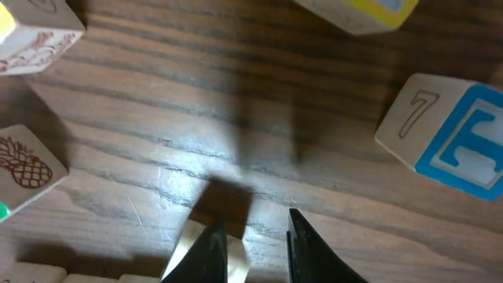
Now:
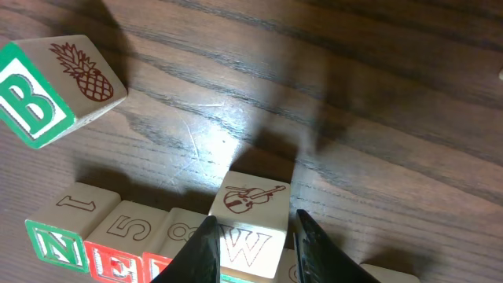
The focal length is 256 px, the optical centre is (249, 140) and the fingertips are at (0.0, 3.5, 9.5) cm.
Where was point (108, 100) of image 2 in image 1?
[47, 184]
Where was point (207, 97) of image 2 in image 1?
[144, 170]
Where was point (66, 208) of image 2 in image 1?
out of view
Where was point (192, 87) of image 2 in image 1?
[130, 163]
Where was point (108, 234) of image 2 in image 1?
out of view
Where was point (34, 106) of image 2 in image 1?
out of view
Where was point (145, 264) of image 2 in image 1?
out of view
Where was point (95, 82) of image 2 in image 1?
[32, 169]
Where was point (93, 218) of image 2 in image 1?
out of view
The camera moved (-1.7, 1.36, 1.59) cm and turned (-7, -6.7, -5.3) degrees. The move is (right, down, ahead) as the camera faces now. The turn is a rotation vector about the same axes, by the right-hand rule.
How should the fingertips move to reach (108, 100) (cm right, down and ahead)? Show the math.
Same point in image 1: (47, 184)
Lens distortion: small
Corrected for the turn = (47, 184) rotated by (7, 6.7, 5.3) degrees = (92, 134)
Shift in y = 134 - 100 = 34 px
Pixels from centre = 134 - 140 = -6 px
Depth = (focal length · move down - pixels from centre · move ahead) / shift = (256 · 1.36 - (-6) · 1.59) / 34 = (348.16 - (-9.54)) / 34 = 357.7 / 34 = 10.5 cm
Right of the camera = (x - centre x) · depth / focal length = (108 - 249) · 10.5 / 256 = -5.8 cm
Down from the camera = (y - centre y) · depth / focal length = (100 - 140) · 10.5 / 256 = -1.6 cm
Offset = (right, down, depth) - fingertips = (-5.8, -1.6, 10.5) - (0.0, 3.5, 9.5) = (-5.8, -5.1, 1.0) cm
Would the fingertips close on that exact spot? no
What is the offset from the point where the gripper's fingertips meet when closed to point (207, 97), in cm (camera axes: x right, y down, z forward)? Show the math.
Same point in image 1: (144, 170)
Lens distortion: small
Corrected for the turn = (144, 170) rotated by (7, 6.7, 5.3) degrees = (177, 130)
Shift in y = 130 - 97 = 33 px
Pixels from centre = 130 - 140 = -10 px
Depth = (focal length · move down - pixels from centre · move ahead) / shift = (256 · 1.36 - (-10) · 1.59) / 33 = (348.16 - (-15.9)) / 33 = 364.06 / 33 = 11.0 cm
Right of the camera = (x - centre x) · depth / focal length = (207 - 249) · 11.0 / 256 = -1.8 cm
Down from the camera = (y - centre y) · depth / focal length = (97 - 140) · 11.0 / 256 = -1.8 cm
Offset = (right, down, depth) - fingertips = (-1.8, -1.8, 11.0) - (0.0, 3.5, 9.5) = (-1.8, -5.3, 1.5) cm
Would the fingertips close on that exact spot? no
